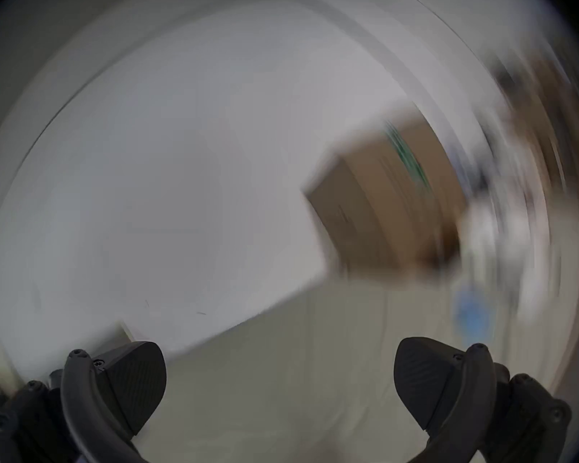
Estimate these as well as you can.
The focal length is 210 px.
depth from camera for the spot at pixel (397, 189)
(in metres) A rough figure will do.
Somewhere near 0.68 metres.
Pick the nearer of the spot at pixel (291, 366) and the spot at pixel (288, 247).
It's the spot at pixel (291, 366).
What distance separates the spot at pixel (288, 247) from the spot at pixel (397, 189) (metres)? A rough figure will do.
About 0.73 metres, straight-line.
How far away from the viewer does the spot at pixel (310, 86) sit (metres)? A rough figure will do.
It's about 1.33 metres away.
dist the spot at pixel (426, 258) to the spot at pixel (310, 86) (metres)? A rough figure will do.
Somewhere around 1.42 metres.
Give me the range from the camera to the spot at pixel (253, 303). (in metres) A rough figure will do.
Close to 1.18 metres.
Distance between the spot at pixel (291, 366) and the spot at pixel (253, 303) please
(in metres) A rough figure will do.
It comes to 0.69 metres.
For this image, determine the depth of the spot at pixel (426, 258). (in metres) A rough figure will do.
0.69 metres, roughly.
